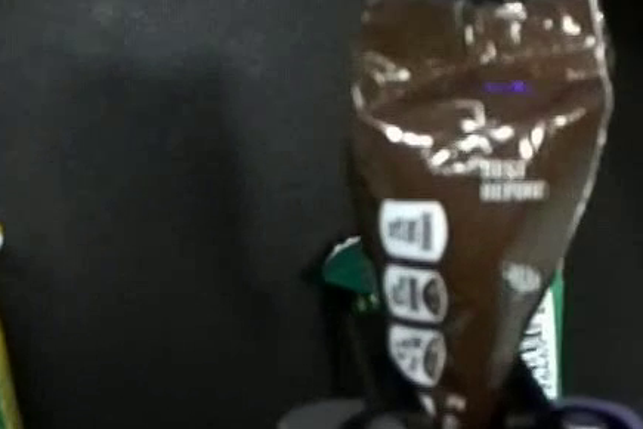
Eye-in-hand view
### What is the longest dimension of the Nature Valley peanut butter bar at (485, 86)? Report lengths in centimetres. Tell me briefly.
About 5.5 centimetres, I think.

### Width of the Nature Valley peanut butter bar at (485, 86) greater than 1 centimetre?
Yep

